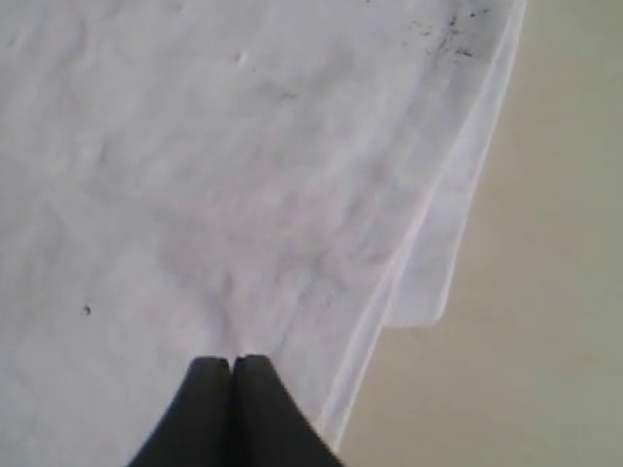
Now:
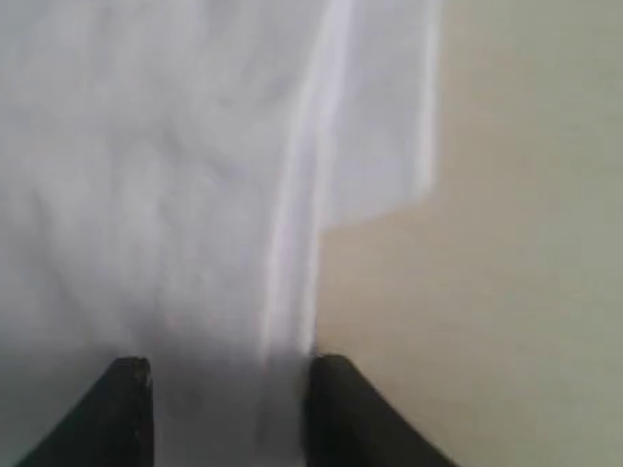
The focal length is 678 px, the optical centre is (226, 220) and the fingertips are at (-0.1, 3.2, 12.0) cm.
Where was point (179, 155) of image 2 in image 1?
[318, 273]
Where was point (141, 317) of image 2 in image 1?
[270, 350]
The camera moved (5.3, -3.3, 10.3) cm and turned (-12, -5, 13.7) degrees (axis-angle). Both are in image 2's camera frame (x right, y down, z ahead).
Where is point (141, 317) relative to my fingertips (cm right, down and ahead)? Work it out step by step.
Same point in image 1: (270, 350)
Lens distortion: small
Without the rotation = (270, 350) rotated by (12, 5, -13.7) degrees = (341, 187)
Disparity in x = 341 - 141 = 200 px
Pixels from centre = 341 - 226 = 115 px
Depth = (focal length × move right - pixels from centre × move ahead) / disparity = (678 × 5.3 - 115 × 10.3) / 200 = (3593.4 - 1184.5) / 200 = 2408.9 / 200 = 12.0 cm
Right of the camera = (x - centre x) × depth / focal length = (141 - 226) × 12.0 / 678 = -1.5 cm
Down from the camera = (y - centre y) × depth / focal length = (317 - 220) × 12.0 / 678 = 1.7 cm
From the fingertips = (right, down, depth) - fingertips = (-1.5, 1.7, 12.0) - (-0.1, 3.2, 12.0) = (-1.4, -1.5, 0.0) cm
Between the fingers? maybe
